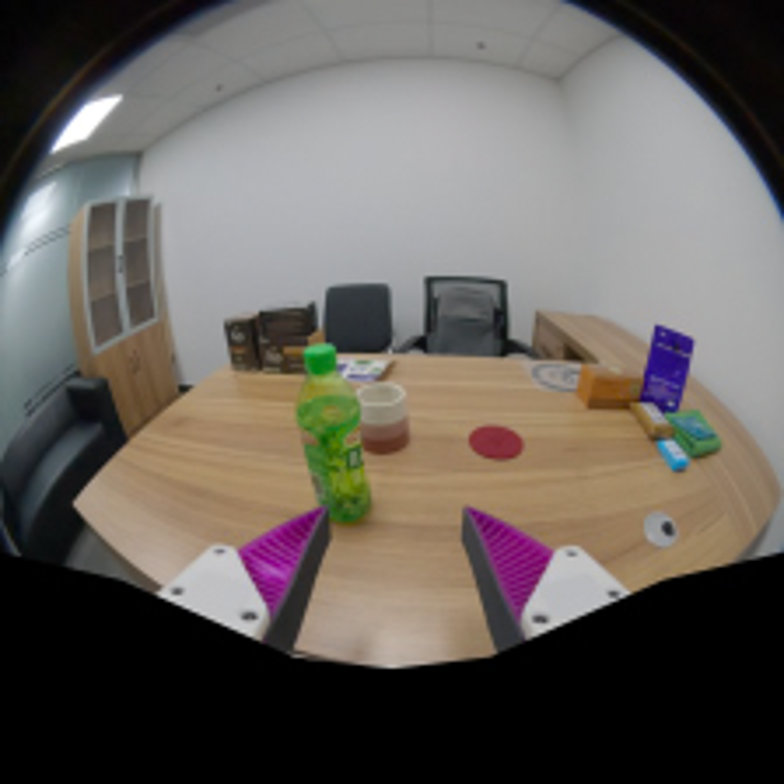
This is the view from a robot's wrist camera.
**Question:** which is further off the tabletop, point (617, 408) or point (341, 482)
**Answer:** point (341, 482)

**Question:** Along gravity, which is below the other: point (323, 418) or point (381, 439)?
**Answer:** point (381, 439)

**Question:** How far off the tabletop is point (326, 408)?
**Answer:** 0.146 m

